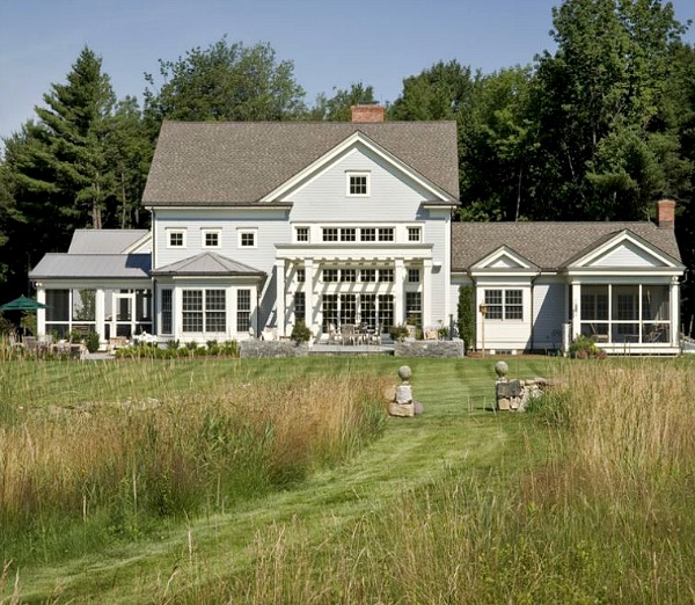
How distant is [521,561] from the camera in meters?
7.09

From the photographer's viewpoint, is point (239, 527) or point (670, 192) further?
point (670, 192)

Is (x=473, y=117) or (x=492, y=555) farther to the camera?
(x=473, y=117)

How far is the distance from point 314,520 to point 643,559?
10.4 feet

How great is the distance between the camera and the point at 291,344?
106 feet

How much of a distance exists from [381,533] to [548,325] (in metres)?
29.1

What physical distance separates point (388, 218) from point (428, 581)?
30.5 m

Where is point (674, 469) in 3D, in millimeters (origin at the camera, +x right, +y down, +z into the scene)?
(2991, 1530, 9570)

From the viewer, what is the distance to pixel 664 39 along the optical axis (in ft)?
164

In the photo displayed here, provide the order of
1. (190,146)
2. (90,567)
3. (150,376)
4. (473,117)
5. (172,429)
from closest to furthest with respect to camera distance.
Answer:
1. (90,567)
2. (172,429)
3. (150,376)
4. (190,146)
5. (473,117)

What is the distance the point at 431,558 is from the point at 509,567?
0.53 m

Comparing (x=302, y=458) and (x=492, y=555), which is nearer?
(x=492, y=555)

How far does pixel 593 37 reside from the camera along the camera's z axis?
154 ft

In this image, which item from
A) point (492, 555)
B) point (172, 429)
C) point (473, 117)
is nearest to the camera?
point (492, 555)

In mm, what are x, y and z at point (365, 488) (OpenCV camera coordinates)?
(185, 1918, 10805)

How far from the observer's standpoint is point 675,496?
345 inches

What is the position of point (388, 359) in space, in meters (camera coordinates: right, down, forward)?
(1.17, 1.63, 29.73)

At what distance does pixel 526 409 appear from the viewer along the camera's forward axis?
53.5ft

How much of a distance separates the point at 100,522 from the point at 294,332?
23152 mm

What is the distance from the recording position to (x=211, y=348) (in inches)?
1261

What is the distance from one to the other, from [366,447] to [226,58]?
5988 cm

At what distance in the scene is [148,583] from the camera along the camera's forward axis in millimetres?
8086

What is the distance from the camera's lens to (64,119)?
5809 centimetres
